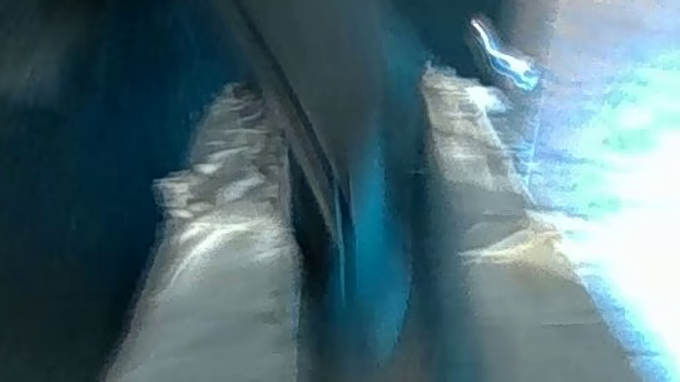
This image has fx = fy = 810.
Distance of the point at (559, 38) from the lens? Use mm. Return JSON. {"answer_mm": 449}
What distance is the point at (616, 162) from the camera at? Use mm. Return JSON. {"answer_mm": 532}
For this image, determine the depth of the point at (679, 272). Use mm. Return JSON. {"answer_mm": 659}
